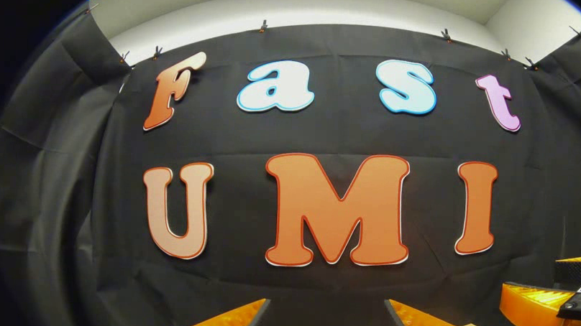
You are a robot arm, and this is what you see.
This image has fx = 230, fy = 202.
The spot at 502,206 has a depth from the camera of 488 millimeters.
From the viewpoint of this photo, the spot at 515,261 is 432 millimeters away.
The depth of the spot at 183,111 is 670 millimeters.
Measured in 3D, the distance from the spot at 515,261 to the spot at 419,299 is 438 millimeters.
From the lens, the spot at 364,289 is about 486 millimeters away.
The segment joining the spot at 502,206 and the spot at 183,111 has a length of 1091 millimeters.
